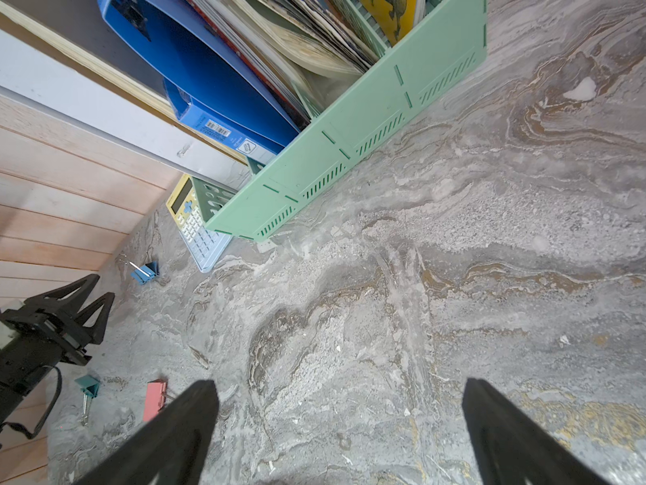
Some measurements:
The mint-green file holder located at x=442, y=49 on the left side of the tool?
nope
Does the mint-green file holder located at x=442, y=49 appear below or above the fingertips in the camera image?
above
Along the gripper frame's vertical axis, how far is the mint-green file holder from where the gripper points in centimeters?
up: 12.0 centimeters
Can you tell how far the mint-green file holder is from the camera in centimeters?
about 23.6 centimeters
